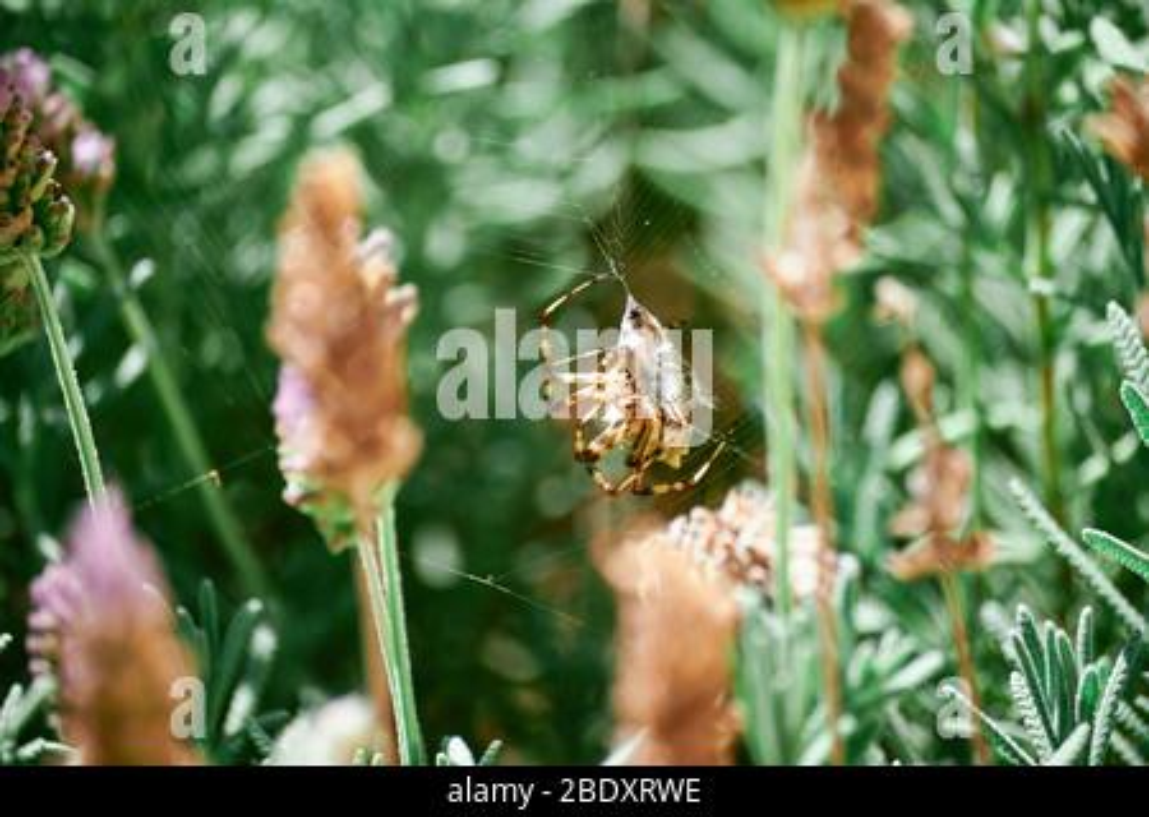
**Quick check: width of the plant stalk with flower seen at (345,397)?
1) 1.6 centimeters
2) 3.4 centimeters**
1

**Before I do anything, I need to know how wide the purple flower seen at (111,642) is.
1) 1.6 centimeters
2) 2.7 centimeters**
1

